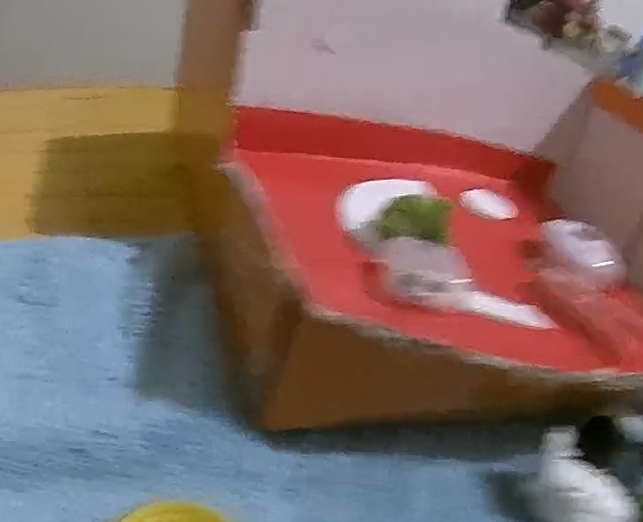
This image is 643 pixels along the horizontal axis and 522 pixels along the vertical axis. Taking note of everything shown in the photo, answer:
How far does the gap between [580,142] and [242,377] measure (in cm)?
33.3

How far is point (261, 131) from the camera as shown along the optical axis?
0.315 metres

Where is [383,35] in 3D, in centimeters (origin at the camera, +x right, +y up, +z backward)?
(4.3, 13.6, -31.3)

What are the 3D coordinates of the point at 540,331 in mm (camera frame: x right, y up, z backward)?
(100, -26, -238)

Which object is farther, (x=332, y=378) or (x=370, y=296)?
(x=370, y=296)

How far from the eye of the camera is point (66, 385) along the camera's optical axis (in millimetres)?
150

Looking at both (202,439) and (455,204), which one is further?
(455,204)

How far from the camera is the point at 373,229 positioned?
255mm

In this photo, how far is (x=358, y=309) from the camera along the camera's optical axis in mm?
212

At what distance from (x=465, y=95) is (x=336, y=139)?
0.094m

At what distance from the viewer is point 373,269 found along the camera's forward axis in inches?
9.50

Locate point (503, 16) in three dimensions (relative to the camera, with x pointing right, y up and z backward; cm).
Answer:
(50.7, 66.8, -132.8)

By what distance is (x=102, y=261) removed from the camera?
205mm

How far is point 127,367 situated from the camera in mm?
163

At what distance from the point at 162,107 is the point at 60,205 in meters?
0.171

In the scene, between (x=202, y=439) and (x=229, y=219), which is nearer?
(x=202, y=439)

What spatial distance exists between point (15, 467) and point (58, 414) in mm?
21

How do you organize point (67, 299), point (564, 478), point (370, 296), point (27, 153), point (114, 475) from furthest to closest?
1. point (27, 153)
2. point (370, 296)
3. point (67, 299)
4. point (564, 478)
5. point (114, 475)

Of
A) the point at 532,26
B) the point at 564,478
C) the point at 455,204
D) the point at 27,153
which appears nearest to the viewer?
the point at 564,478

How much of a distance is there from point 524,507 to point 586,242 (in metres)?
0.179

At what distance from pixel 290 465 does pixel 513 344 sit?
118 millimetres

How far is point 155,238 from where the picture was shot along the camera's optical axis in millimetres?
229

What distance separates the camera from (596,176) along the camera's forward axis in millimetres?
366
